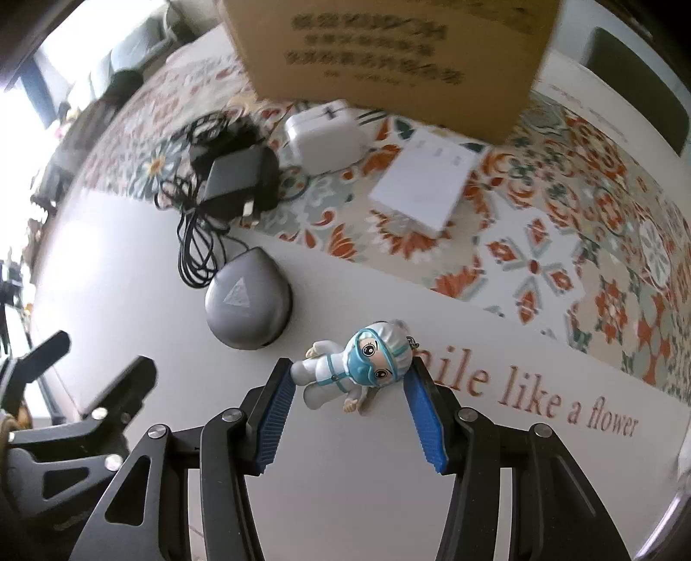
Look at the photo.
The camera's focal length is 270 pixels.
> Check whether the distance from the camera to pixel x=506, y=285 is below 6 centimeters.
No
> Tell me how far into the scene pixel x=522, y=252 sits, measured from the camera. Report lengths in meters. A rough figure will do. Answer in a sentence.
From where the picture was taken, pixel x=522, y=252 is about 0.15 meters away.
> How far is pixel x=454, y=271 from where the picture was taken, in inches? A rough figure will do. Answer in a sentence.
Pixel x=454, y=271 lies at roughly 6 inches from the camera.
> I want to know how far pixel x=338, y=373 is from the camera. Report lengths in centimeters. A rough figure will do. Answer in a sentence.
The z-distance from the camera to pixel x=338, y=373 is 10 centimeters.
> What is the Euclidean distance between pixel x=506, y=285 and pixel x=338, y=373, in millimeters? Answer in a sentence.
Pixel x=506, y=285 and pixel x=338, y=373 are 120 millimeters apart.
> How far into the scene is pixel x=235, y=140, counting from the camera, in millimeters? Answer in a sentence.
Seen from the camera, pixel x=235, y=140 lies at a depth of 176 millimeters.
